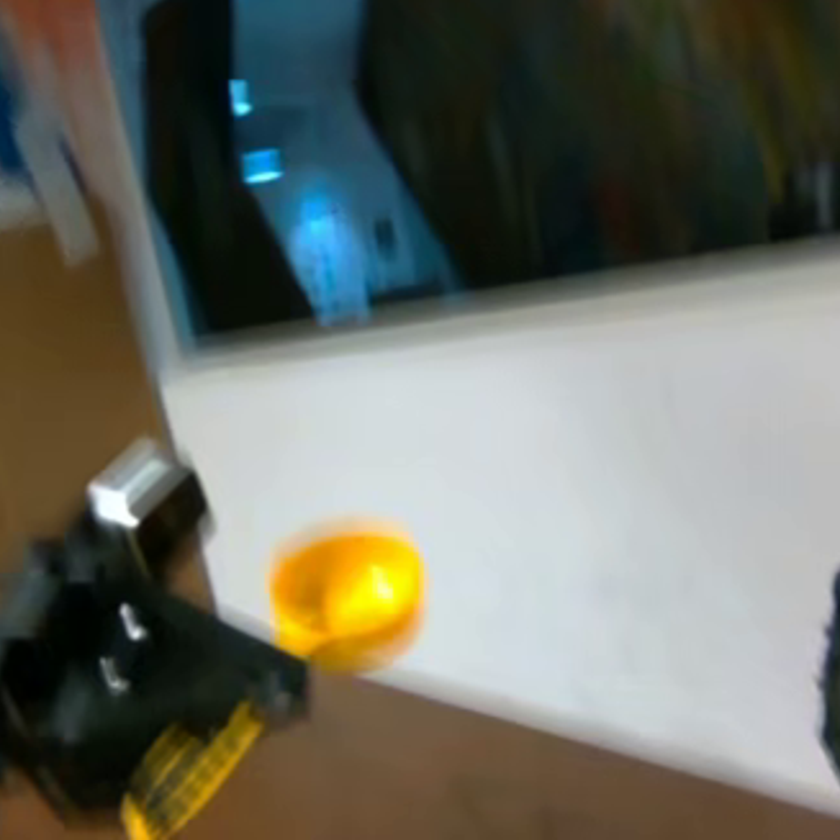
### Give me the fingertip distance to the yellow bowl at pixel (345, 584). Roughly is fine.
0.27 m

